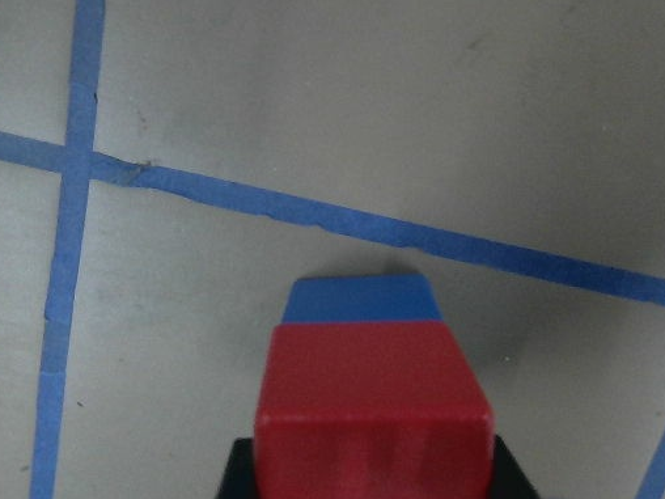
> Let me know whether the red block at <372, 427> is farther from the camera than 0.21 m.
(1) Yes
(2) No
(2)
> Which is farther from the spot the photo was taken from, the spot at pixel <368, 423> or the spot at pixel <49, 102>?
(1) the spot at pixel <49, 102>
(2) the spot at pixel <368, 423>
(1)
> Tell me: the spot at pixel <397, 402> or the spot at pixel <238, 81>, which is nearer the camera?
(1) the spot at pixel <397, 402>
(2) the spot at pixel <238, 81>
(1)
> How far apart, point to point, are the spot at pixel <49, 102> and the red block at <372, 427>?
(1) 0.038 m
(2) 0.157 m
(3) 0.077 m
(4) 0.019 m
(2)
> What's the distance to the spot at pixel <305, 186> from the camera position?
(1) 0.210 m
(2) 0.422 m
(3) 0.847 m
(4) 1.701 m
(1)
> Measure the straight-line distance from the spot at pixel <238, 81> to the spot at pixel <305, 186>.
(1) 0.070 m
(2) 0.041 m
(2)
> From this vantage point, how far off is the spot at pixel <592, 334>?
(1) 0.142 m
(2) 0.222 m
(2)
